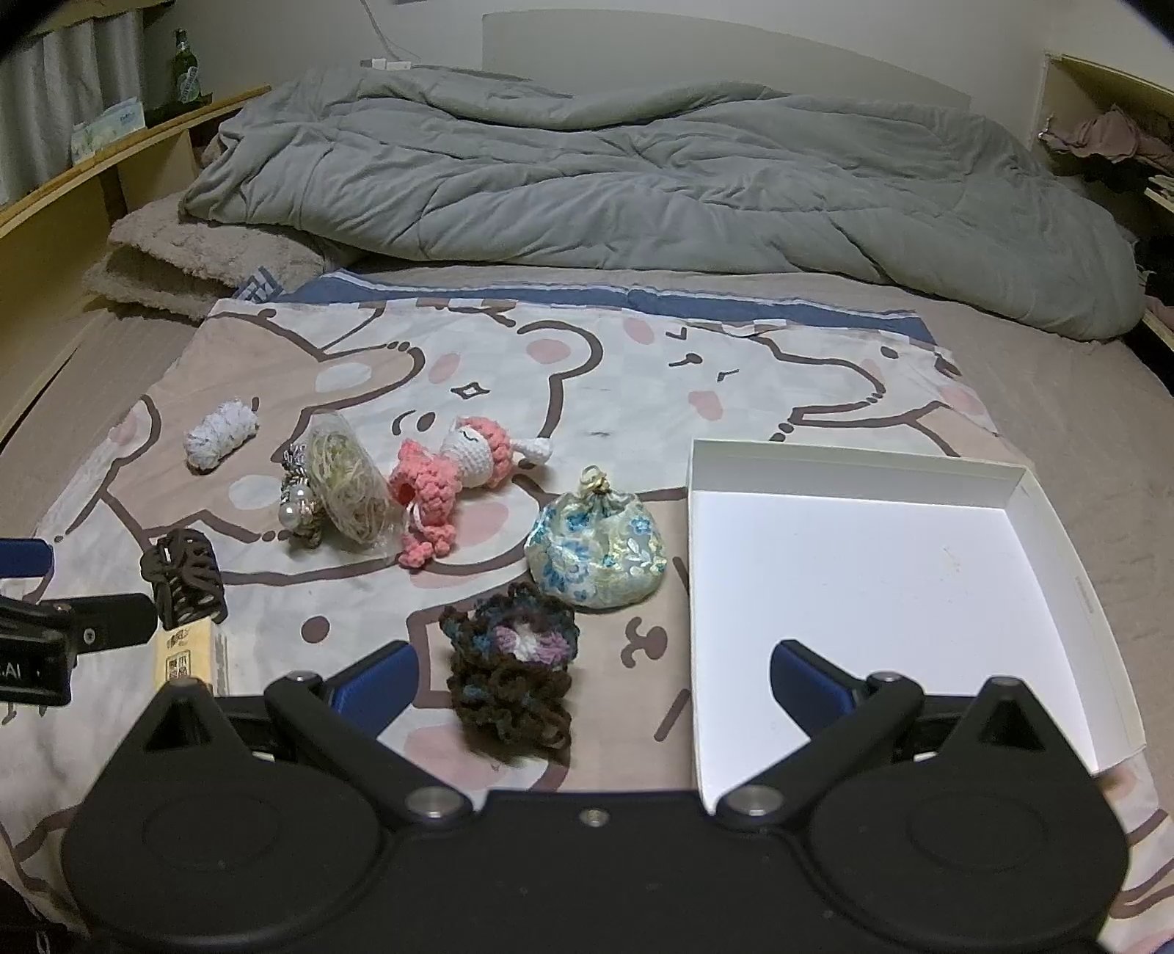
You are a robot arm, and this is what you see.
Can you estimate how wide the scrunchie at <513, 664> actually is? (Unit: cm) 6.2 cm
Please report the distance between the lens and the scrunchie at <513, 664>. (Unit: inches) 10.4 in
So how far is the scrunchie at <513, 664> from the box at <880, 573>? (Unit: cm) 26.7 cm
